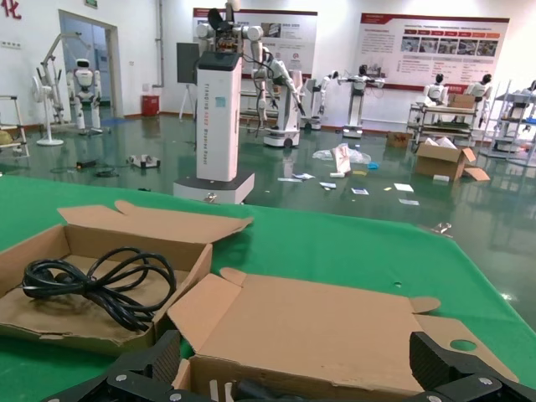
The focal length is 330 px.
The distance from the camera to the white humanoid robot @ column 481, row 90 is 514.5cm.
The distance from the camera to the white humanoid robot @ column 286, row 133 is 524.8cm.
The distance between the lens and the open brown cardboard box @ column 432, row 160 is 436.3cm.
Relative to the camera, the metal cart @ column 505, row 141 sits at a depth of 533.0cm.
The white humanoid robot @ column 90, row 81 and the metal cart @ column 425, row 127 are 554.5cm apart.
